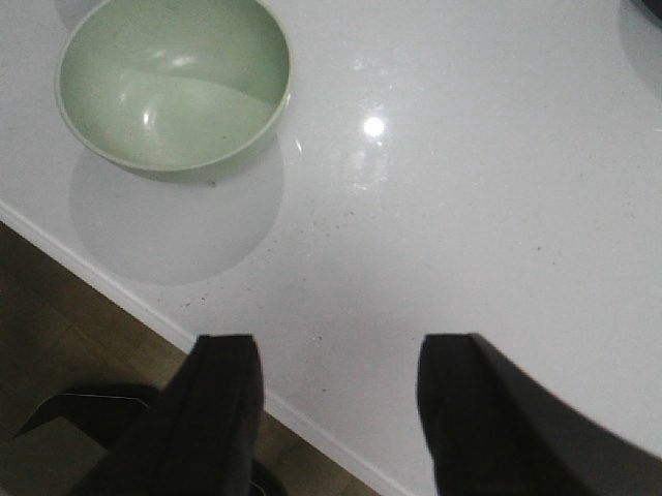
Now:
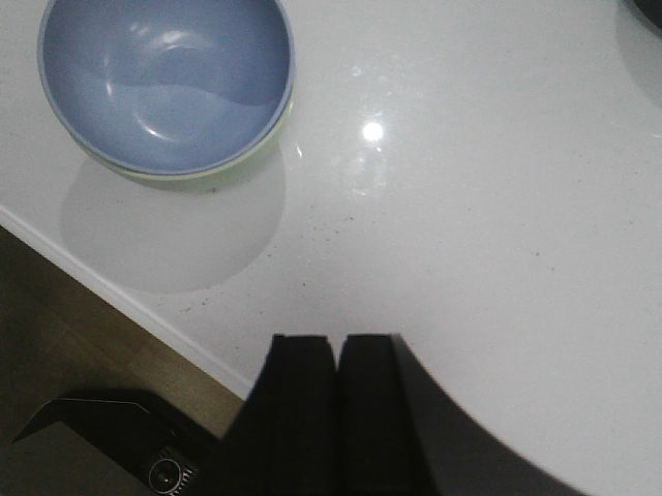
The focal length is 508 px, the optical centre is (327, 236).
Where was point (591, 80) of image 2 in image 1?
[593, 73]
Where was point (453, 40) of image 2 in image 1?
[454, 34]
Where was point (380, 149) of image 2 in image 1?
[380, 143]
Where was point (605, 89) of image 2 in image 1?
[607, 83]
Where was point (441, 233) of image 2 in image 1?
[441, 227]
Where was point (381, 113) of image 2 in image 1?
[381, 107]
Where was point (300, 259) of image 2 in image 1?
[300, 254]
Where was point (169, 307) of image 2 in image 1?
[168, 302]
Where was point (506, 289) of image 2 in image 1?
[507, 284]
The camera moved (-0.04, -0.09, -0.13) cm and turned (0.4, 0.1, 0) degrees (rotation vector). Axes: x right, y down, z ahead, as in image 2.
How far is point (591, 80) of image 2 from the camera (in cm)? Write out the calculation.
Match in image 1: (593, 73)
Lens distortion: small
With the camera's turn undone = (593, 73) rotated by (-0.4, -0.1, 0) degrees = (591, 77)
Shift in y = 77 - 80 = -3 px, too small to triangulate
Depth by eye ≈ 37.2 cm
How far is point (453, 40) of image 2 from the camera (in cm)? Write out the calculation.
Match in image 1: (454, 34)
Lens distortion: small
With the camera's turn undone = (454, 34) rotated by (-0.4, -0.1, 0) degrees = (453, 38)
Shift in y = 38 - 40 = -2 px, too small to triangulate
Depth by eye ≈ 38.3 cm
